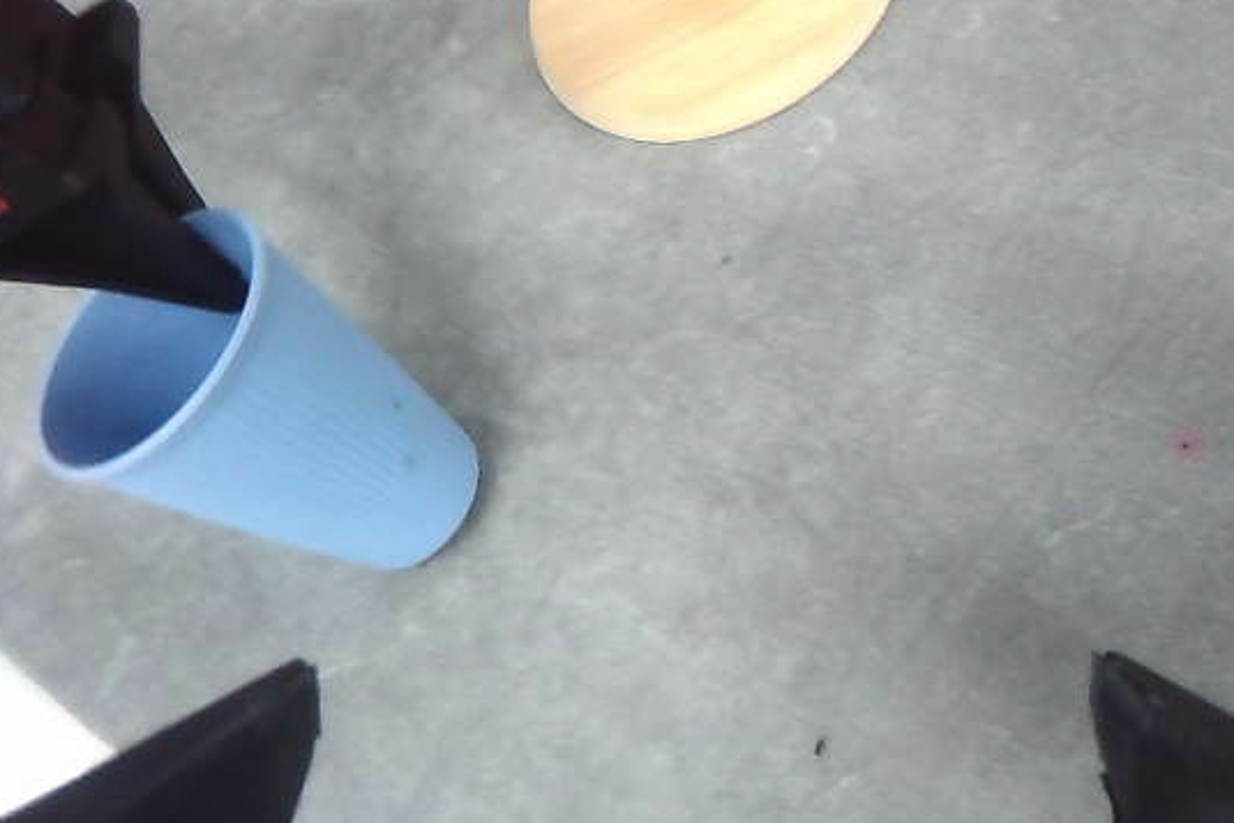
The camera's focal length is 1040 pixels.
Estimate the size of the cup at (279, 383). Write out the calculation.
Actual size: about 11.5 cm
Edge pixels: (74, 322), (470, 441)
Apparent size = sqrt((470 - 74)^2 + (441 - 322)^2) = 413 px
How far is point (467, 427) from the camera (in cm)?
37.0
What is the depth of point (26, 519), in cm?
42.1
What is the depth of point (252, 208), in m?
0.443
